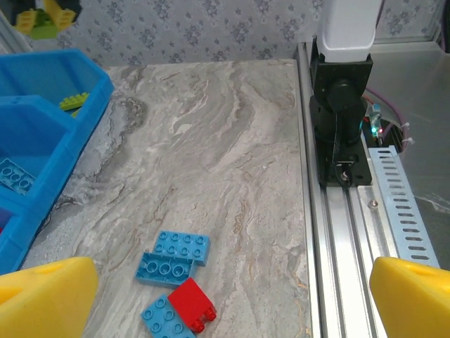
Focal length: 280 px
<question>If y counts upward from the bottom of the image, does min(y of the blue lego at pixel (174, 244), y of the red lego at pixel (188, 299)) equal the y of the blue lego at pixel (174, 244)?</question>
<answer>No</answer>
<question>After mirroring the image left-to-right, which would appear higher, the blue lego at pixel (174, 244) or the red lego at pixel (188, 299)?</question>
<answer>The blue lego</answer>
